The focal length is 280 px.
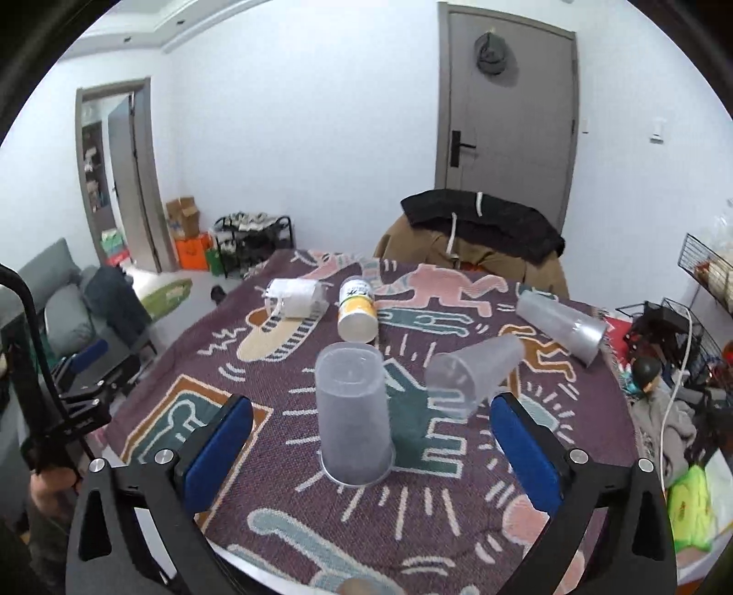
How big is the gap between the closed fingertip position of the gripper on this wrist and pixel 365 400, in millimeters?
76

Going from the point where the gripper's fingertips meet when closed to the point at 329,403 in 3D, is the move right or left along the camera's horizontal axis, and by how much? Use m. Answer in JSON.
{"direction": "left", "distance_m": 0.032}

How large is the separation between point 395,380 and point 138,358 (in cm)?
32.5

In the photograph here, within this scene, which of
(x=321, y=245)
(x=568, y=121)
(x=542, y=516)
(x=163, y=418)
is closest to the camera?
(x=542, y=516)

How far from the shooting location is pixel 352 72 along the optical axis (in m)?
1.288

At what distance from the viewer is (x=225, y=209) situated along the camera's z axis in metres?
2.089

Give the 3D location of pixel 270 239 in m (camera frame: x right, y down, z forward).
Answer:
(-0.737, -0.550, 1.922)

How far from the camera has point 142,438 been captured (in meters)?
0.274

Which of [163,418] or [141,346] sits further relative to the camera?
[141,346]

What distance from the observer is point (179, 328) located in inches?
65.27

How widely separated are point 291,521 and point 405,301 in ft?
1.450

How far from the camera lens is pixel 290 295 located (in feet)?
1.579

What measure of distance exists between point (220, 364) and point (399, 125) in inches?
66.06

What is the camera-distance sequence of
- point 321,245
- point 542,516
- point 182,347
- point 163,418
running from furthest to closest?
point 321,245 → point 182,347 → point 163,418 → point 542,516

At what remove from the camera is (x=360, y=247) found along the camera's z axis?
6.621 feet

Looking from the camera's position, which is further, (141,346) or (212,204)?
(212,204)

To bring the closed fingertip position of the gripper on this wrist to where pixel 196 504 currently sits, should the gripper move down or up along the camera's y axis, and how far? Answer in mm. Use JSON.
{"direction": "down", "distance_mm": 19}

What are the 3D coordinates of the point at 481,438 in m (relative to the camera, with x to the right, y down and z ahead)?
(0.138, 0.155, 0.311)

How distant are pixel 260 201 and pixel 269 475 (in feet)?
7.061

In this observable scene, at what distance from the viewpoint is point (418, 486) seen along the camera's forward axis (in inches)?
10.41

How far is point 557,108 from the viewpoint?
1073 mm

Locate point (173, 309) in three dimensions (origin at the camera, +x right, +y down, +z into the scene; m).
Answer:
(-1.565, -0.042, 1.842)

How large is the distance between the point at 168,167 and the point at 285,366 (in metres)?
2.779

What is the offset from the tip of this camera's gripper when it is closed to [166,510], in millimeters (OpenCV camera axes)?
(-50, 10, -88)

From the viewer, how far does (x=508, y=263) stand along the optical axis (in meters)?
0.696

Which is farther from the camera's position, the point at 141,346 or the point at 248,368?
the point at 141,346

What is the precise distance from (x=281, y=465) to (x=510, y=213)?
790mm
